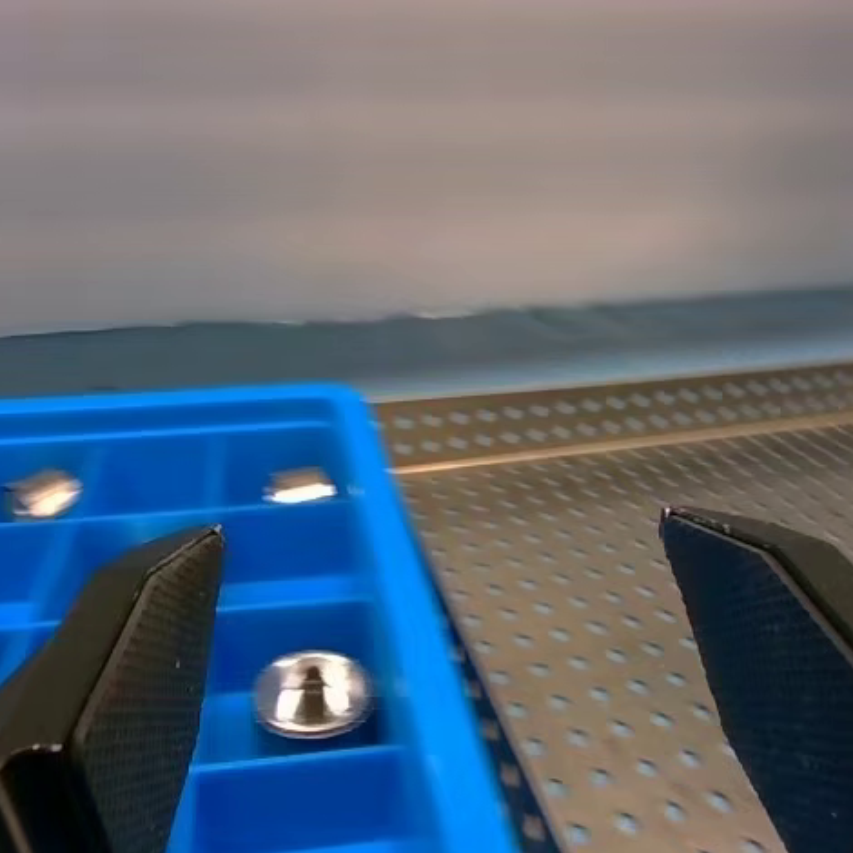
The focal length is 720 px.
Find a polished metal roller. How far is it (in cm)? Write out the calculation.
Position in the image: (314, 694)
Endpoints: (313, 652), (313, 737)
Apparent size = 737 - 652 = 85 px
True size ~ 3.1 cm
Distance = focal length * true size / apparent size = 720 * 3.1 / 85 = 26.3 cm
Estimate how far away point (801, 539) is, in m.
0.085
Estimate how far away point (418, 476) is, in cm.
44.4
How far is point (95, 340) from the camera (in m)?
0.537
